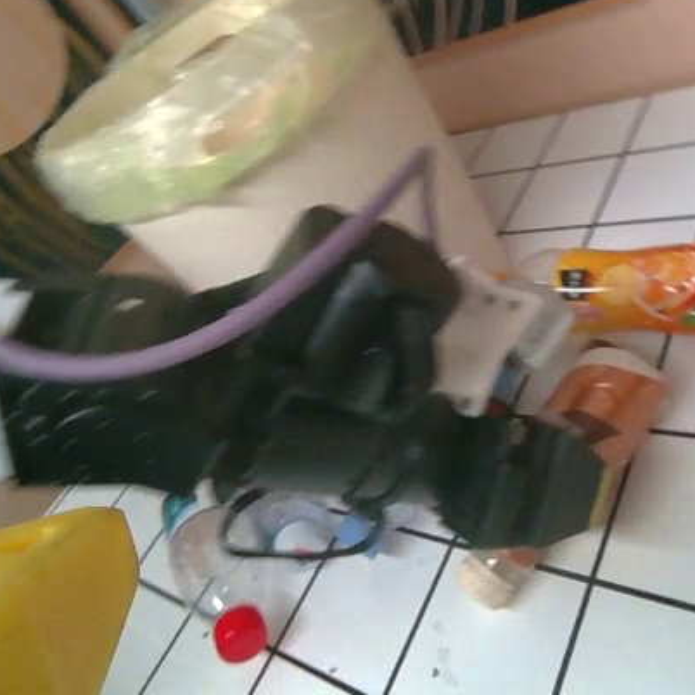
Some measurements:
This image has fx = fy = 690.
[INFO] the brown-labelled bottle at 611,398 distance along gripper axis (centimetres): 25.9
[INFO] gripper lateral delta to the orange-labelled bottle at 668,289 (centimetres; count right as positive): +13.3
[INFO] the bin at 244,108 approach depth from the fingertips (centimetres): 32.3
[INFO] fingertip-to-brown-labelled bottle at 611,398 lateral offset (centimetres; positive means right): +9.0
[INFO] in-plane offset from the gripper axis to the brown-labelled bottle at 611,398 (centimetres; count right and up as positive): [+9.0, -16.3]
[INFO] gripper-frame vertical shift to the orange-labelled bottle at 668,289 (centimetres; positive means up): -12.0
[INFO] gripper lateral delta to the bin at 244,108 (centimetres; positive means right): -12.0
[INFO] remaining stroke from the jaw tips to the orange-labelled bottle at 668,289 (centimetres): 31.6
